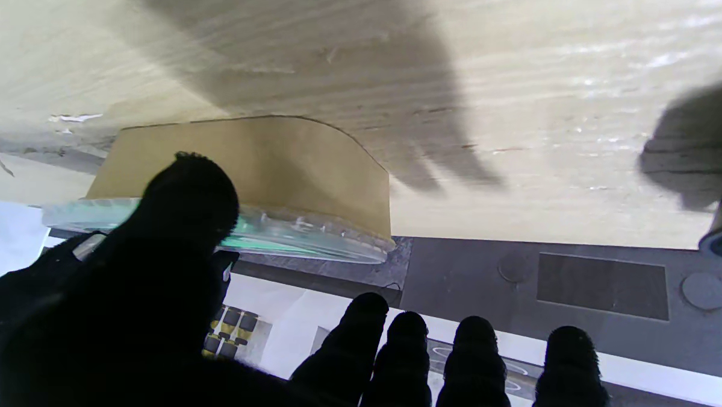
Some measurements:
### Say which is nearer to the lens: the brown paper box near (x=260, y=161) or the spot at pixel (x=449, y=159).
The brown paper box near (x=260, y=161).

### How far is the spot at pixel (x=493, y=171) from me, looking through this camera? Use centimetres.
16.7 centimetres.

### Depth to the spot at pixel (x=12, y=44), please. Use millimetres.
108 millimetres.

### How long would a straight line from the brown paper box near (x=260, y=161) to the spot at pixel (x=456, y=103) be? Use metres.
0.076 metres.

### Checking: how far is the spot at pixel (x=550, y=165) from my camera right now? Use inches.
5.8 inches.

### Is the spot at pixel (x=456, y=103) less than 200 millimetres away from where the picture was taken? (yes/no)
Yes.

